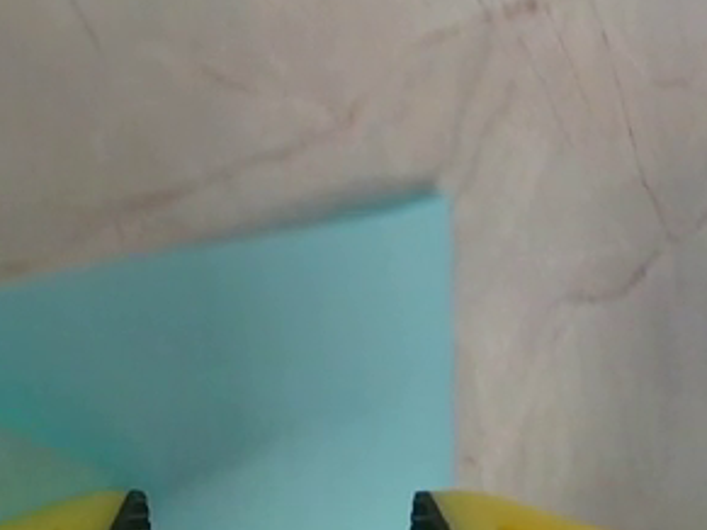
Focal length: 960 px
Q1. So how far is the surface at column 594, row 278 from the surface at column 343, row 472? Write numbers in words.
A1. two inches

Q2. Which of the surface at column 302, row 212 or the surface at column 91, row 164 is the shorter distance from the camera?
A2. the surface at column 91, row 164

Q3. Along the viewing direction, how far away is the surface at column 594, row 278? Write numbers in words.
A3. six inches

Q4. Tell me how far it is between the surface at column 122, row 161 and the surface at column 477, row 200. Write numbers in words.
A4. two inches

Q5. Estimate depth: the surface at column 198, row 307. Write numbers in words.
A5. four inches

